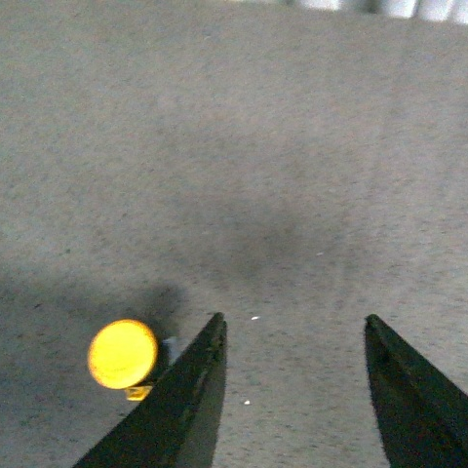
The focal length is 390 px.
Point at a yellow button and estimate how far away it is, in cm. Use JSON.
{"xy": [124, 348], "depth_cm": 21.7}
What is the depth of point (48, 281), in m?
0.318
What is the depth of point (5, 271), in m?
0.325
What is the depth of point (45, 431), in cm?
26.5
